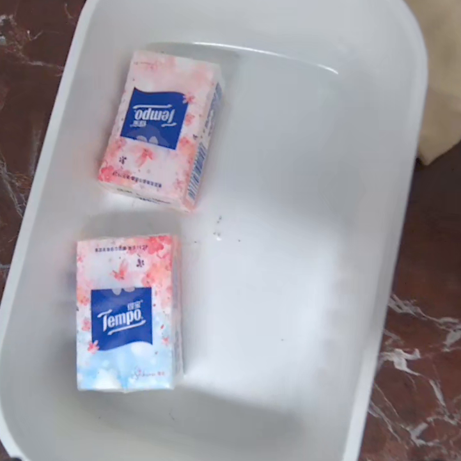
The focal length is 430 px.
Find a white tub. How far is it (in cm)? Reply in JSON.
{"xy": [220, 460], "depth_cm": 22.9}
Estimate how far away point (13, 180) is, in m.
0.272
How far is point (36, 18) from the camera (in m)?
0.284
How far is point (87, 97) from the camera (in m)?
0.222
